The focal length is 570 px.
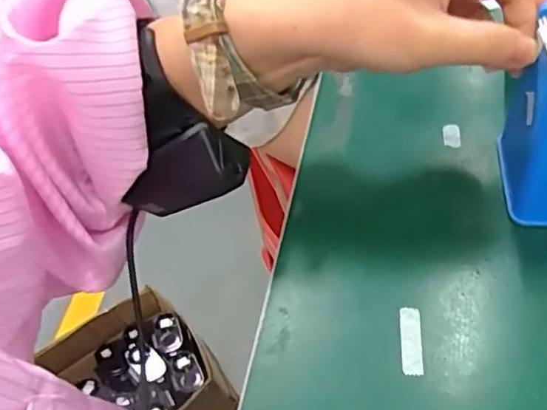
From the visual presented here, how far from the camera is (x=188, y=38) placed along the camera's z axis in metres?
0.291

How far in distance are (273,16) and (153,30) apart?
0.066 m

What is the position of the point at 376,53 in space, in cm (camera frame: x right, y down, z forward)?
(4.8, -6.6, 26.5)

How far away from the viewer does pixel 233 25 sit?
0.284m

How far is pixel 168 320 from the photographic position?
2.947 feet

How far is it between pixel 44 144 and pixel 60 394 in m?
0.122

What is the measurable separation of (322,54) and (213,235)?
1.182 metres

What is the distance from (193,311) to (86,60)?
1295mm

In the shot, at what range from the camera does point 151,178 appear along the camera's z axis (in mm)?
320

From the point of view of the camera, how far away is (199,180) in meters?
0.304

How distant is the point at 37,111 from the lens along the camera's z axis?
0.295m

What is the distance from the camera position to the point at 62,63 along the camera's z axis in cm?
27.8

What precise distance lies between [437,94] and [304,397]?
21.3 centimetres

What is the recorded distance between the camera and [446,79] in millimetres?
371

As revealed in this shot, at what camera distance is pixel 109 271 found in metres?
0.342

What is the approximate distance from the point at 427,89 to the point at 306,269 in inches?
5.87

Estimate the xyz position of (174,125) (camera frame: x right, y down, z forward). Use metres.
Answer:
(-0.045, -0.036, 0.312)

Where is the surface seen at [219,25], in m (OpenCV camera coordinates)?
(-0.019, -0.077, 0.283)
